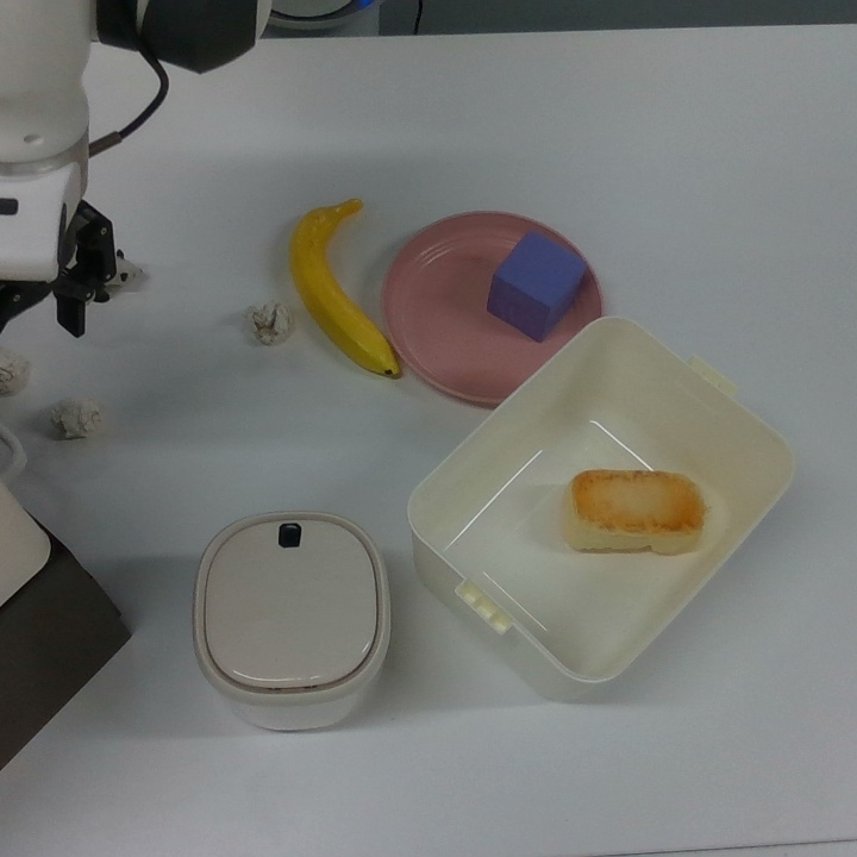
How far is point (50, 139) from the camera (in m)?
0.554
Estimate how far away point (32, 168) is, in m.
0.559
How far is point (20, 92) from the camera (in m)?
0.517
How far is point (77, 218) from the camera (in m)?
0.698
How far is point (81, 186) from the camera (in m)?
0.605
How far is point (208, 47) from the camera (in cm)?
58.0
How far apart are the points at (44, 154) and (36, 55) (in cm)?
6.3
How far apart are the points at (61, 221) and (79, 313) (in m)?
0.177
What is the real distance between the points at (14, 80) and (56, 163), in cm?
6.2
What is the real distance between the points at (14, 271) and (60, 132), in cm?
7.7
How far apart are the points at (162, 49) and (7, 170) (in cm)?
11.2
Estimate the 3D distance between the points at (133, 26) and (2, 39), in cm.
10.1
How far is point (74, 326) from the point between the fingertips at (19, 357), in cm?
4.4
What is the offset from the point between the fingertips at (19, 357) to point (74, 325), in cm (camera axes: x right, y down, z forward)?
3.4, -2.4, 1.6
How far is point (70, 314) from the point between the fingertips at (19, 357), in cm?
4.6
